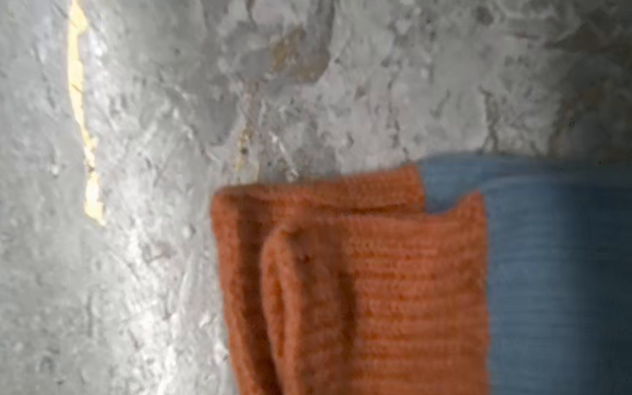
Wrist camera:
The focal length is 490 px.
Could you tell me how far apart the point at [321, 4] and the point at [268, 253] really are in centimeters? approximately 4.4 cm
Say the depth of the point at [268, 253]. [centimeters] approximately 8.5 cm
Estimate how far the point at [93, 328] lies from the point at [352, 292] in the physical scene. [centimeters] approximately 5.5 cm
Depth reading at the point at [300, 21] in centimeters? approximately 9.5 cm
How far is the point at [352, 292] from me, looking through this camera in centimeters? approximately 8.5 cm
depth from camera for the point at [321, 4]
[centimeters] approximately 9.5 cm
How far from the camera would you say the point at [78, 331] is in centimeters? approximately 9.9 cm
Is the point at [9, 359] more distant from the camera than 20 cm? no
